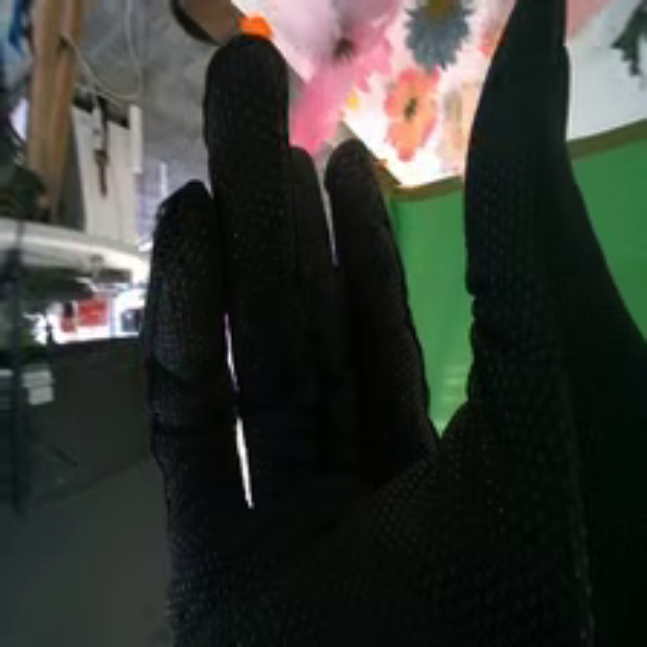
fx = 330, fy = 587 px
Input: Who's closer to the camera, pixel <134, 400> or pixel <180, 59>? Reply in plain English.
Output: Pixel <134, 400> is the nearer one.
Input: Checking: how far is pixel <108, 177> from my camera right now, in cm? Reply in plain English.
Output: Depth: 182.0 cm.
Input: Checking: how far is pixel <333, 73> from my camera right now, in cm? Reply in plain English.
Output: It's roughly 20.2 cm from the lens.
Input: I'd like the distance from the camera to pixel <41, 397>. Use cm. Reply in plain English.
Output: Close to 55.1 cm.
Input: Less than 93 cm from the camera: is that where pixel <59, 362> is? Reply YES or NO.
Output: YES
